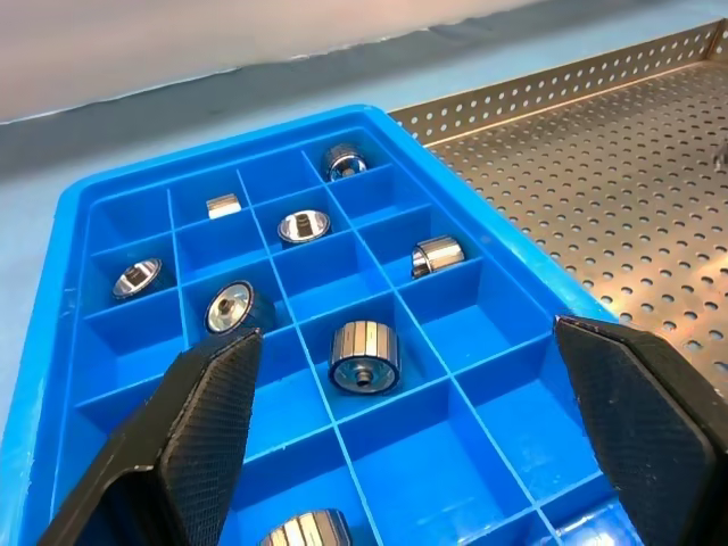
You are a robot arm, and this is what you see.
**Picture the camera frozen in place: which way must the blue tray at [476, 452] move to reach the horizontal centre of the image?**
left

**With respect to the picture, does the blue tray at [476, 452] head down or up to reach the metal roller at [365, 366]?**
up

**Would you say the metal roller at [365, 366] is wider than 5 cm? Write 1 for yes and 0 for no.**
0

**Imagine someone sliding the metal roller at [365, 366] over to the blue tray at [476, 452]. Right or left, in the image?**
right

